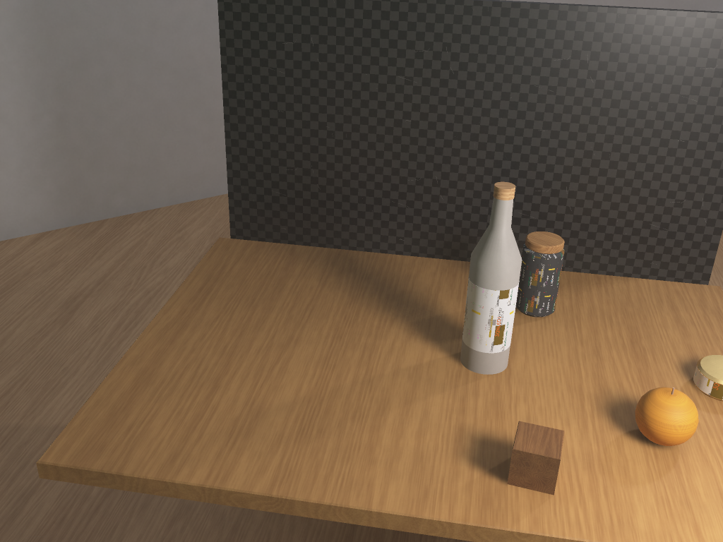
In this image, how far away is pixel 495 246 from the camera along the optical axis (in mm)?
1118

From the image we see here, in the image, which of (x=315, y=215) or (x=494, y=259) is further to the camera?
(x=315, y=215)

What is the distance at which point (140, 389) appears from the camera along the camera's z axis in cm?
114.4

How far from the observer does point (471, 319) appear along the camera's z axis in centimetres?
117.8

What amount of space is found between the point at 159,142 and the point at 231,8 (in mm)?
1804

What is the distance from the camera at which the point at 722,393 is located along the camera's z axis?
114.8 cm

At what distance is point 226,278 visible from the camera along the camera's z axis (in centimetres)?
146.7

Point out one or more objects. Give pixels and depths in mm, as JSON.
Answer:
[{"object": "cube", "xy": [536, 457], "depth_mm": 952}, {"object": "bottle", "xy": [492, 290], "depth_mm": 1136}]

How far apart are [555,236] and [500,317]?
25.7 centimetres

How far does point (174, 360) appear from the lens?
3.980 feet

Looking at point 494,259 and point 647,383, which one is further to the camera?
point 647,383

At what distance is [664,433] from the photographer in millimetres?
1026

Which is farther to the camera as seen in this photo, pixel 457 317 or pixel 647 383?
pixel 457 317

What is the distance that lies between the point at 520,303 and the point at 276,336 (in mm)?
437

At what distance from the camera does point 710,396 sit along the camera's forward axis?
3.822ft

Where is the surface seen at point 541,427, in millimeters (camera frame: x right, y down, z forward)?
(233, 203, 996)

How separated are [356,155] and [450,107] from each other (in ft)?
0.722

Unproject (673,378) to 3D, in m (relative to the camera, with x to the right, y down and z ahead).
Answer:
(0.491, 0.170, 1.208)
